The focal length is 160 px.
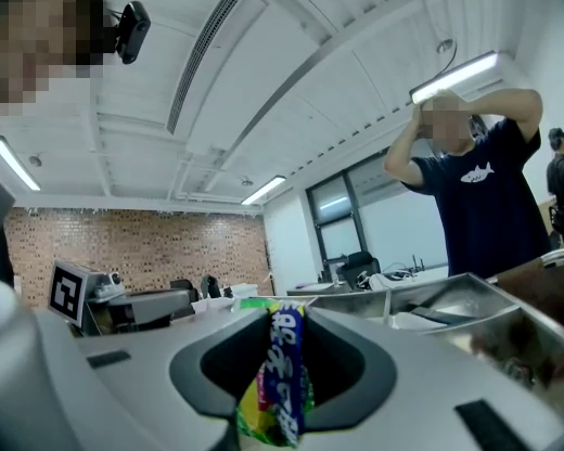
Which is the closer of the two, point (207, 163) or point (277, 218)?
point (207, 163)

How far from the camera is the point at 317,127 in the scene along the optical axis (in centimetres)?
222.4

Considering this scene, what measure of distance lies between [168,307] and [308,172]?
329.5 centimetres

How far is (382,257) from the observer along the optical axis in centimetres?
255.7

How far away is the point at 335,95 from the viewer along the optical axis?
168.9 centimetres

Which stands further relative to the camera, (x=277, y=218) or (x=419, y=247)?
(x=277, y=218)

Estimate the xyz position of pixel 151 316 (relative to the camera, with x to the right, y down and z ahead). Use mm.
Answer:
(-160, 110, 155)

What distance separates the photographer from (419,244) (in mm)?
2130

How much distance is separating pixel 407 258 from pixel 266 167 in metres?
2.969

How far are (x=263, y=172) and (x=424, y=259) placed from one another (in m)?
3.263

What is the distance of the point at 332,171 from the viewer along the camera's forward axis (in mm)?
3150

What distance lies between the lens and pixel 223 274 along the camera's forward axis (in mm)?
3499

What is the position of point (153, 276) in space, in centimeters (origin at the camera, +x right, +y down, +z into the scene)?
(-242.4, 97.0, 258.3)

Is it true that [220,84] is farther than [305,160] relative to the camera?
No

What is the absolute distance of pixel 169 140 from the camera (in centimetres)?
184.8

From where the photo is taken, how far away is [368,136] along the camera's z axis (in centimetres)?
233.7

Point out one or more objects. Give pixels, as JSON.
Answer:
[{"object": "bag", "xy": [284, 383]}]

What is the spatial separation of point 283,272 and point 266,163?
2.423 m
